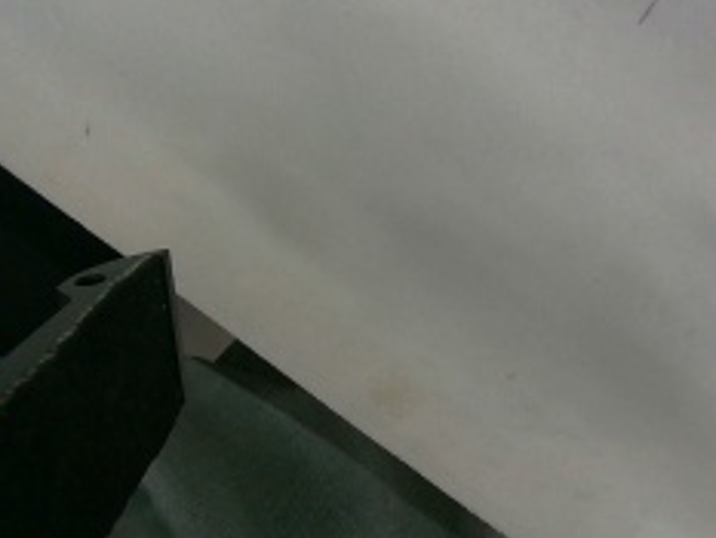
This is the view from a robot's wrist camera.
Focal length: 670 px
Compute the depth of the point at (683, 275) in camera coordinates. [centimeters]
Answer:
Around 11.6 centimeters.
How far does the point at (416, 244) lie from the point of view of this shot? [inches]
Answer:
Around 5.0 inches.
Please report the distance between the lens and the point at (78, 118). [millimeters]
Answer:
Around 137 millimeters.
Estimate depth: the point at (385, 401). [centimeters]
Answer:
Around 14.0 centimeters.
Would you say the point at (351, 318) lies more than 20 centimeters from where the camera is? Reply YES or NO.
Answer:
NO.
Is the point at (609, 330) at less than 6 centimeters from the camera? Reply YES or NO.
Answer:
NO.
